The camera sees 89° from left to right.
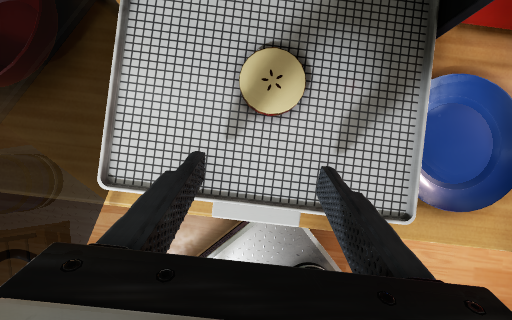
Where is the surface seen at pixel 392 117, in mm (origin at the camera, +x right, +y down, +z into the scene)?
(128, -40, 245)

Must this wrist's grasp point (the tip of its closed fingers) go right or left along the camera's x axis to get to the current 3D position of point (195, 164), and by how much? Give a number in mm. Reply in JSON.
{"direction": "left", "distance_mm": 45}

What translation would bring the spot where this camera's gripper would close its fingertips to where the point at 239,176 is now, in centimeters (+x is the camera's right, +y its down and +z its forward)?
(-2.0, 0.5, 3.3)

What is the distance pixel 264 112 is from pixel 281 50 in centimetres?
5.8

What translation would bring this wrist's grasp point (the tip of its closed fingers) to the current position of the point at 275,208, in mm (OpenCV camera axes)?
(13, 33, 27)

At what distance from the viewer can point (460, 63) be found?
0.41 metres

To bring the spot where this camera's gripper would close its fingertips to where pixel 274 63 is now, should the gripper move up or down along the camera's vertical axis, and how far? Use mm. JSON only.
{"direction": "up", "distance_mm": 97}

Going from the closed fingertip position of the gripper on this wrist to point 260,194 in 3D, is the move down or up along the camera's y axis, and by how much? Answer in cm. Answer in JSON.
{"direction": "down", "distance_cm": 2.2}

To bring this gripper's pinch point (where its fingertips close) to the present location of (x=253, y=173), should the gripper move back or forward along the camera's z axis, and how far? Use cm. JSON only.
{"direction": "forward", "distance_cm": 3.3}

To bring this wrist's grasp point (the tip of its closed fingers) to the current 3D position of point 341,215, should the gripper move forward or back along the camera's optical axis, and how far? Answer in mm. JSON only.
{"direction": "back", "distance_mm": 57}

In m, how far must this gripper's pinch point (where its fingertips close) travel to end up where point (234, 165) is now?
0.04

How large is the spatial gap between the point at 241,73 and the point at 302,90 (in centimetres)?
5.7

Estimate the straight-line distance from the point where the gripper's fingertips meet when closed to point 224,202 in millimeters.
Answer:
50

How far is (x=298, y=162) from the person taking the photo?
0.795 feet

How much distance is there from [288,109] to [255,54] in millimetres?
57

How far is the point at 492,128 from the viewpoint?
0.41 metres

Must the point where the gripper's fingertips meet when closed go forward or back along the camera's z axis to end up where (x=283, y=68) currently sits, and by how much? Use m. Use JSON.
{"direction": "forward", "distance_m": 0.026}

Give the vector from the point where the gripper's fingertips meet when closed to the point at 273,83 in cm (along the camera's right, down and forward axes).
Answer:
(1.1, -7.9, 2.6)

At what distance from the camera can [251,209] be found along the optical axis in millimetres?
234

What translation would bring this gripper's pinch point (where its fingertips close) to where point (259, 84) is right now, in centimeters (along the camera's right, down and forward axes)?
(-0.1, -7.8, 2.6)
